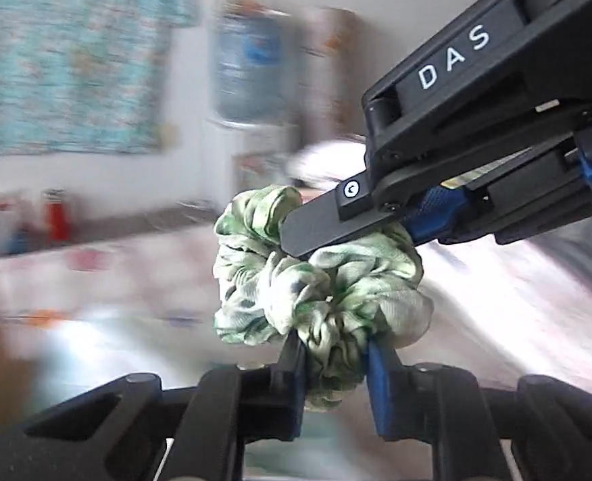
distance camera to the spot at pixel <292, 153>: 194.1 centimeters.
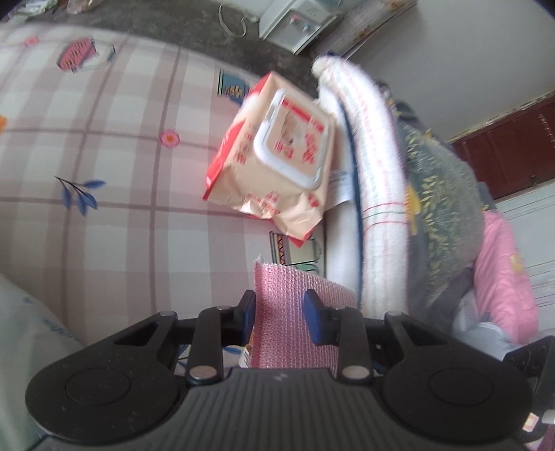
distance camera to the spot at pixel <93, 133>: 17.8 centimeters.
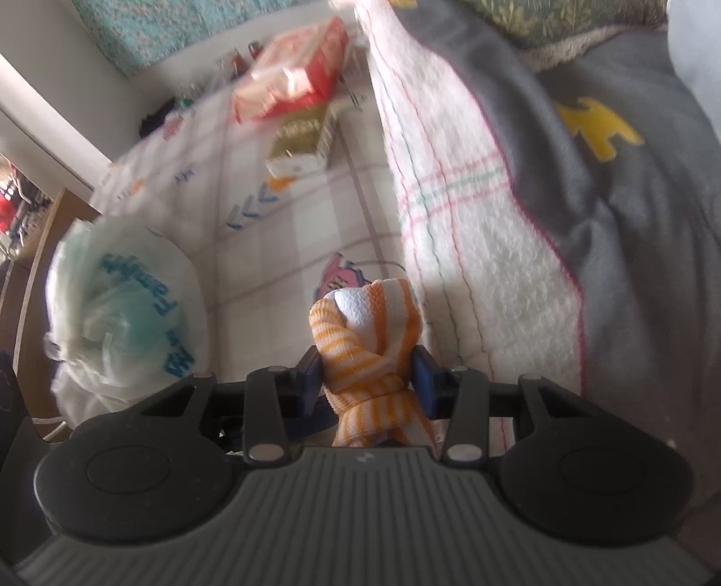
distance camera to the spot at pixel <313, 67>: 33.4 centimeters.
